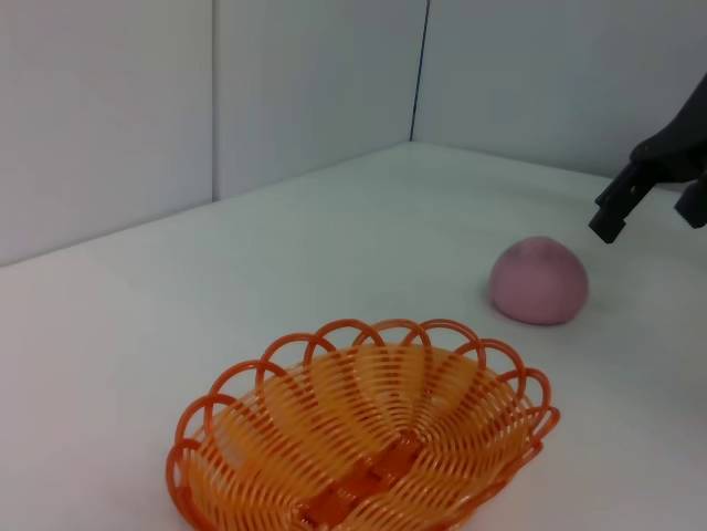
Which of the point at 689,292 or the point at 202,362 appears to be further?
the point at 689,292

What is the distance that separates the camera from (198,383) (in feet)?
1.13

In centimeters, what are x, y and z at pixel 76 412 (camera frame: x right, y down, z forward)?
(-12.5, 6.7, 31.7)

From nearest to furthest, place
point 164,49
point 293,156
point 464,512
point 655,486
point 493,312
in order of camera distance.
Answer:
point 464,512 < point 655,486 < point 493,312 < point 164,49 < point 293,156

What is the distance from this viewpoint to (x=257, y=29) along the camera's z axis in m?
0.57

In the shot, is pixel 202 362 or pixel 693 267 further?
pixel 693 267

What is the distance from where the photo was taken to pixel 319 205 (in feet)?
2.02

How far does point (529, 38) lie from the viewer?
2.488 ft

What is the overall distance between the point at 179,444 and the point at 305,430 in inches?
2.42

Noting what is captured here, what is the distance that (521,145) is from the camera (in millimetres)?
805

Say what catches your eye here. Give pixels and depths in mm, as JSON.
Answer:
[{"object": "basket", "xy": [365, 441], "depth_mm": 296}]

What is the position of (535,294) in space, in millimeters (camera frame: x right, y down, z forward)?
(116, 16, 413)

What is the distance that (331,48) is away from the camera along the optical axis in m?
0.66

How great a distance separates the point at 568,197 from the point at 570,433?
16.11 inches

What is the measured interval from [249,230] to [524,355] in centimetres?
25.0

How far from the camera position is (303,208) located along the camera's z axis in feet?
1.98

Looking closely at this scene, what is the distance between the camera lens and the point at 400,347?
12.95 inches

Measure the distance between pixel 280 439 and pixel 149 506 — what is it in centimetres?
5.6
